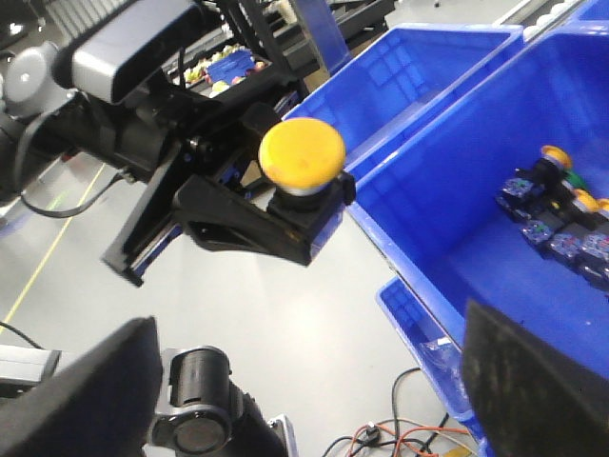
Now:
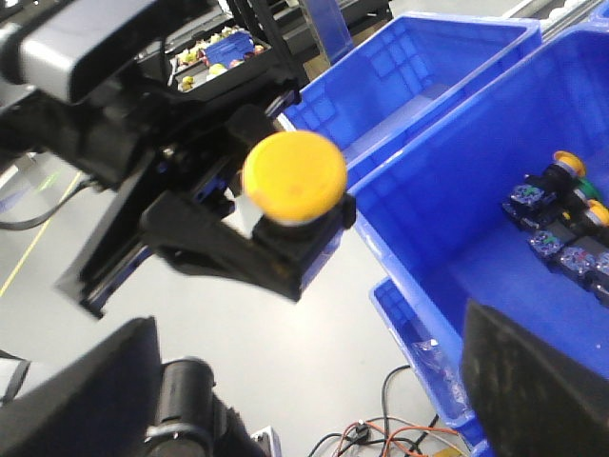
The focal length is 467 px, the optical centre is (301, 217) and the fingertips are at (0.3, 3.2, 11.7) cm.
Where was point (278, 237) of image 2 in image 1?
[289, 209]
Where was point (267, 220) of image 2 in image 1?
[280, 193]
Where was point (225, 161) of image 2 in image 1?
[241, 152]
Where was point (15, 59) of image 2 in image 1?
[69, 68]
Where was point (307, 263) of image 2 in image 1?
[315, 230]
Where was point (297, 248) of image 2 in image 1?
[306, 219]
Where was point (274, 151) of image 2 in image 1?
[285, 133]
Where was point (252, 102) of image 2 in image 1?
[262, 100]
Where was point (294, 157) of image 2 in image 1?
[301, 137]
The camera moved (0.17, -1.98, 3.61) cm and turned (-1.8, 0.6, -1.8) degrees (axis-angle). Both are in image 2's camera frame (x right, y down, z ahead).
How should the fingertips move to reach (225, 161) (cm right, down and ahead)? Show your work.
In image 1: (241, 152)
Lens distortion: small
With the camera's turn undone = (241, 152) rotated by (1.8, -0.6, 1.8) degrees = (238, 135)
Disparity in y = 135 - 161 = -26 px
Pixels from centre = 135 - 217 = -82 px
Depth = (focal length · move down - pixels from centre · move ahead) / disparity = (467 · (-1.98) - (-82) · 3.61) / (-26) = (-924.66 - (-296.02)) / (-26) = -628.64 / (-26) = 24.2 cm
Right of the camera = (x - centre x) · depth / focal length = (225 - 301) · 24.2 / 467 = -3.9 cm
Down from the camera = (y - centre y) · depth / focal length = (161 - 217) · 24.2 / 467 = -2.9 cm
Offset = (right, down, depth) - fingertips = (-3.9, -2.9, 24.2) - (0.3, 3.2, 11.7) = (-4.2, -6.1, 12.5) cm
Between the fingers? no
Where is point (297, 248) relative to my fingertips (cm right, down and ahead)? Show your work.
In image 1: (306, 219)
Lens distortion: small
With the camera's turn undone = (306, 219) rotated by (1.8, -0.6, 1.8) degrees = (301, 204)
Disparity in y = 204 - 248 = -44 px
Pixels from centre = 204 - 217 = -13 px
Depth = (focal length · move down - pixels from centre · move ahead) / disparity = (467 · (-1.98) - (-13) · 3.61) / (-44) = (-924.66 - (-46.93)) / (-44) = -877.73 / (-44) = 19.9 cm
Right of the camera = (x - centre x) · depth / focal length = (297 - 301) · 19.9 / 467 = -0.2 cm
Down from the camera = (y - centre y) · depth / focal length = (248 - 217) · 19.9 / 467 = 1.3 cm
Offset = (right, down, depth) - fingertips = (-0.2, 1.3, 19.9) - (0.3, 3.2, 11.7) = (-0.5, -1.9, 8.2) cm
Between the fingers? no
